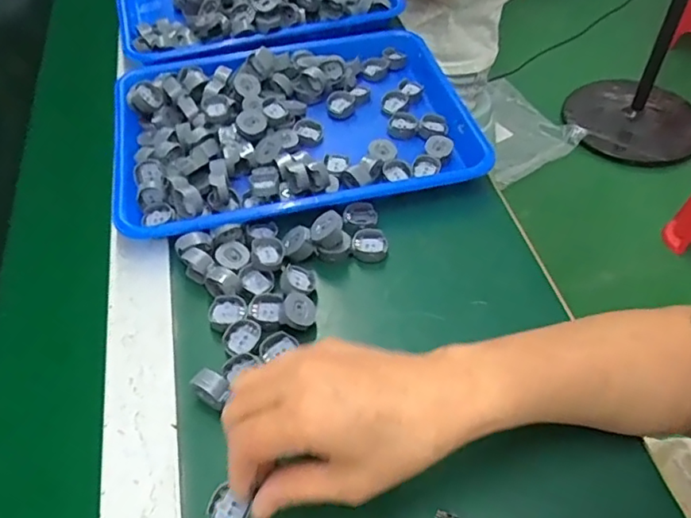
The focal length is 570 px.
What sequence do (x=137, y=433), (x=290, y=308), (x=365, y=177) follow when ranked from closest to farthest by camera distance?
(x=137, y=433) < (x=290, y=308) < (x=365, y=177)

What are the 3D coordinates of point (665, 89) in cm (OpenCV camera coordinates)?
(96.9, -51.3, 173.7)

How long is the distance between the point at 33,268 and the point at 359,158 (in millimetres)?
306

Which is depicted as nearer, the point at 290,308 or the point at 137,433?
the point at 137,433

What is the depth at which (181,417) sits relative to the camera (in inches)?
15.28

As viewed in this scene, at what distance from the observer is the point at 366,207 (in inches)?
19.65

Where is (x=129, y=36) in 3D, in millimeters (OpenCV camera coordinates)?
(-242, -250, 645)

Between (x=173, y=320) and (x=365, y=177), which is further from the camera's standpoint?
(x=365, y=177)

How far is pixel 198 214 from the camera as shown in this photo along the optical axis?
480 mm

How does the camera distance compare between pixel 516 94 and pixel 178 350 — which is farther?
pixel 516 94

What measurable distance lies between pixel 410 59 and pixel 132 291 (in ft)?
1.28

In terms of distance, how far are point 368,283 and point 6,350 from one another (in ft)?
0.95

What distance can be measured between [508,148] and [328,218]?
1307 mm

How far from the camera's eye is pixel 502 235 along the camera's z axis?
0.49 meters

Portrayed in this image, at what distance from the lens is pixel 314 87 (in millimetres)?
590

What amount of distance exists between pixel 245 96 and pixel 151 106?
8.9cm

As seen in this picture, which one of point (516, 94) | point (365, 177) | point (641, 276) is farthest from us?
point (516, 94)

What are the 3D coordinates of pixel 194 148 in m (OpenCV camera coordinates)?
(-0.138, -0.101, 0.522)

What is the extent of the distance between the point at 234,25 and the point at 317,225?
0.32 metres

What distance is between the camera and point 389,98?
23.17 inches

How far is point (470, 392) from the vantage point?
0.29 meters

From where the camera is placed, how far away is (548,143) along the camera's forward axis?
1619mm

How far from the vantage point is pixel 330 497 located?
0.965 ft
